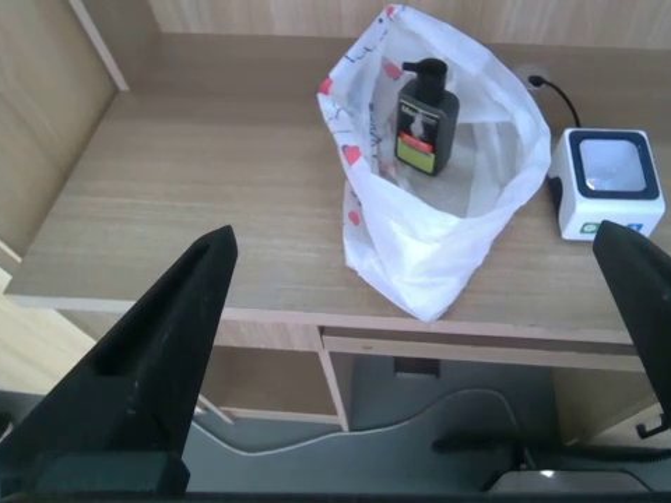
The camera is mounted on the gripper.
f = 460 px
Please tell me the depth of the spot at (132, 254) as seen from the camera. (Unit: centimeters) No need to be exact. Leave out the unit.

51

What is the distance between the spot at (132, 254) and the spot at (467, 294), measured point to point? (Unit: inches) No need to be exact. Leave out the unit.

14

